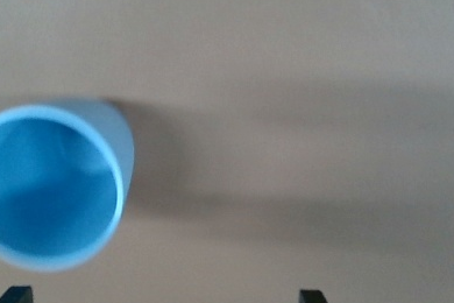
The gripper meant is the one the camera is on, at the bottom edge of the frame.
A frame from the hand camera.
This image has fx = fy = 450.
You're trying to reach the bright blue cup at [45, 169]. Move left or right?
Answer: Left
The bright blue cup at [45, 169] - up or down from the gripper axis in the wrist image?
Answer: Up
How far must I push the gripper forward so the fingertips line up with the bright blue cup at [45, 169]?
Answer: About 0.128 meters
